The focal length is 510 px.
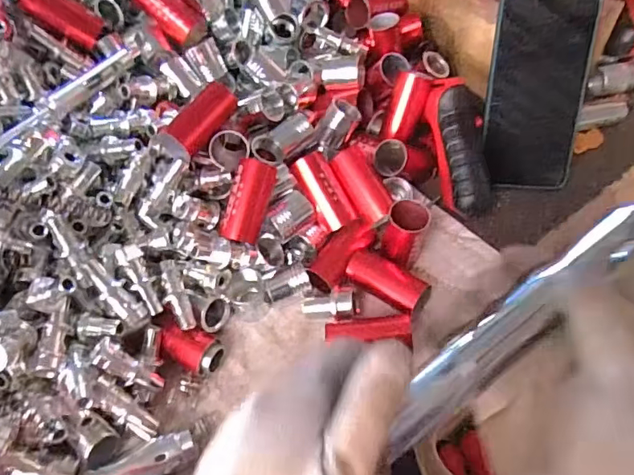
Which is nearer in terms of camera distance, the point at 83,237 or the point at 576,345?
the point at 576,345

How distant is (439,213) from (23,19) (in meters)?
0.371

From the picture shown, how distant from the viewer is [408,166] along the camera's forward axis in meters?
0.456

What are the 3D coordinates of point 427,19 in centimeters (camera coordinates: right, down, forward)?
(10.7, -21.1, 49.6)

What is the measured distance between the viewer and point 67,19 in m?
0.413

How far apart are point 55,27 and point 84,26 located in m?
0.024

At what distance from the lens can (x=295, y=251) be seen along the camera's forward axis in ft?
1.375

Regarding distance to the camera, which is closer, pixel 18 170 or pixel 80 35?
pixel 18 170

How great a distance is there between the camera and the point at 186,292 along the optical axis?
1.232 feet

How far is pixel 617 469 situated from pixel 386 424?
96 millimetres

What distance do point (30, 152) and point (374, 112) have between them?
0.281 meters

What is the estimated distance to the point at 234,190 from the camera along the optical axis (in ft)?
1.233

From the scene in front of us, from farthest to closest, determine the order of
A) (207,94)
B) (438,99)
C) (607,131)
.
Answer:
1. (607,131)
2. (438,99)
3. (207,94)

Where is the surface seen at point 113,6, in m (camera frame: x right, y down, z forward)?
(-0.179, -0.204, 0.451)

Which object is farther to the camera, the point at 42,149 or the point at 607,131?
the point at 607,131

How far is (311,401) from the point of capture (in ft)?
0.699

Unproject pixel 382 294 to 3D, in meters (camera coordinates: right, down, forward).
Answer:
(0.050, 0.044, 0.397)

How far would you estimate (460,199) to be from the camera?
0.417 meters

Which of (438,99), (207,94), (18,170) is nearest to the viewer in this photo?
(18,170)

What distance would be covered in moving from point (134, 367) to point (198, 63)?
10.59 inches

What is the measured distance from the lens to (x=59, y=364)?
32.4 cm

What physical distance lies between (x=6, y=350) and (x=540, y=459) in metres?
0.303

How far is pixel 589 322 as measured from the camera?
0.762 feet
